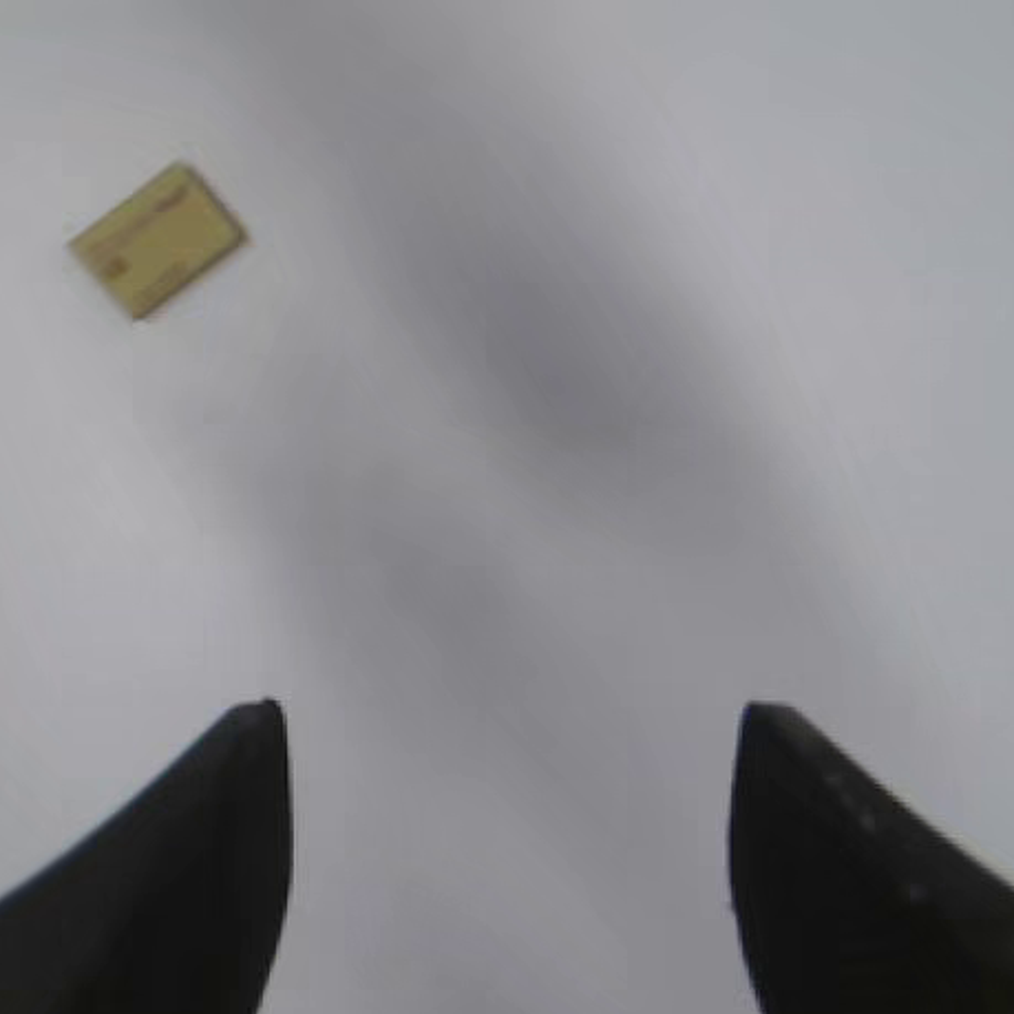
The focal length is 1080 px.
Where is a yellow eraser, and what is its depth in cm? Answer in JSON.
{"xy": [155, 239], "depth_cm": 24.6}
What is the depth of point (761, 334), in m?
0.260
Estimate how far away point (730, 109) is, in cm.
25.7
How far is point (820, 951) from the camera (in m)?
0.092
